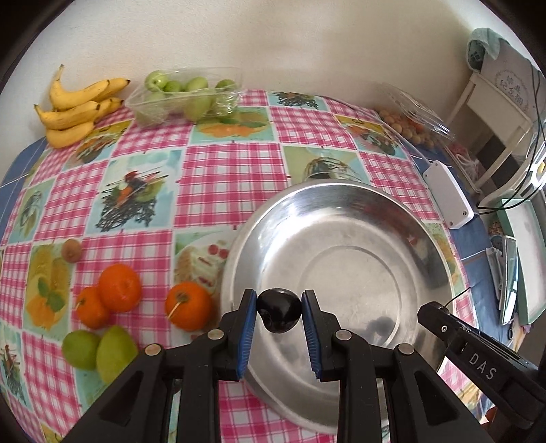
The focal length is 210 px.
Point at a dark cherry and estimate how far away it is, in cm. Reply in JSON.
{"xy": [277, 305], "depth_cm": 11.1}
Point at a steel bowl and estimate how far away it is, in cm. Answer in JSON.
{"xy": [340, 239], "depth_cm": 20.6}
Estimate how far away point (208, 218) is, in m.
0.20
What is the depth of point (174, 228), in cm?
18.4
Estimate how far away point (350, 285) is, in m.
0.19
